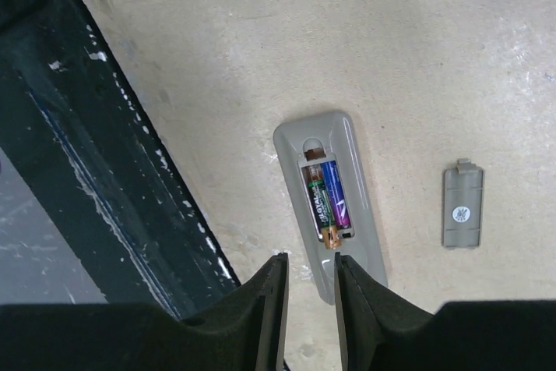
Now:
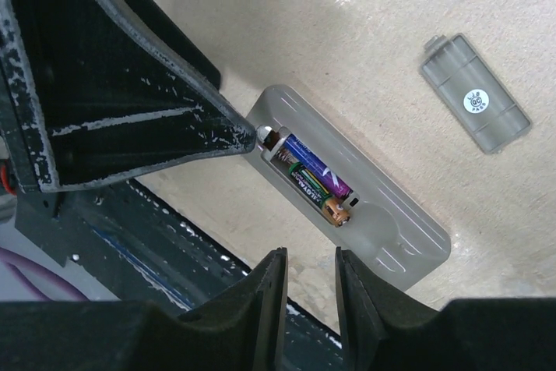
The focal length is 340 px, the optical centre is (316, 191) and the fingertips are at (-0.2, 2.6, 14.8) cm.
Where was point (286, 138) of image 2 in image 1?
[327, 161]
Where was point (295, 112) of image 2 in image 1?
[347, 142]
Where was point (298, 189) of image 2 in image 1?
[310, 201]
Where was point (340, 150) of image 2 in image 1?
[360, 191]
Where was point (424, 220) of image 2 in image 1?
[380, 265]
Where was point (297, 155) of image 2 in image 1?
[327, 178]
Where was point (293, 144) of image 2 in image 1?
[329, 169]
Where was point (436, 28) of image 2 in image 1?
[472, 154]
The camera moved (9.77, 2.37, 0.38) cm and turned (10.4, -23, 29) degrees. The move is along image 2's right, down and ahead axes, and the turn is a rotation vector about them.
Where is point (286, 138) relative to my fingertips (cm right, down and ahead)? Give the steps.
Match in image 1: (327, 161)
Lens distortion: small
With the camera's turn undone = (327, 161) rotated by (-10.4, 23, -29) degrees = (465, 183)
Parallax in x = 465 - 286 = 179 px
Pixels from centre = 465 - 316 = 149 px
Depth = (focal length * move right - pixels from centre * move ahead) / parallax = (340 * 9.77 - 149 * 0.38) / 179 = (3321.8 - 56.62) / 179 = 3265.18 / 179 = 18.2 cm
Right of the camera = (x - centre x) * depth / focal length = (286 - 316) * 18.2 / 340 = -1.6 cm
Down from the camera = (y - centre y) * depth / focal length = (138 - 191) * 18.2 / 340 = -2.8 cm
Offset = (right, down, depth) - fingertips = (-1.6, -2.8, 18.2) - (-0.2, 2.6, 14.8) = (-1.4, -5.4, 3.4) cm
Between the fingers? no
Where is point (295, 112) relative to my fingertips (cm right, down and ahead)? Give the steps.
Match in image 1: (347, 142)
Lens distortion: small
With the camera's turn undone = (347, 142) rotated by (-10.4, 23, -29) degrees = (474, 154)
Parallax in x = 474 - 295 = 179 px
Pixels from centre = 474 - 316 = 158 px
Depth = (focal length * move right - pixels from centre * move ahead) / parallax = (340 * 9.77 - 158 * 0.38) / 179 = (3321.8 - 60.04) / 179 = 3261.76 / 179 = 18.2 cm
Right of the camera = (x - centre x) * depth / focal length = (295 - 316) * 18.2 / 340 = -1.1 cm
Down from the camera = (y - centre y) * depth / focal length = (112 - 191) * 18.2 / 340 = -4.2 cm
Offset = (right, down, depth) - fingertips = (-1.1, -4.2, 18.2) - (-0.2, 2.6, 14.8) = (-0.9, -6.8, 3.4) cm
Between the fingers? no
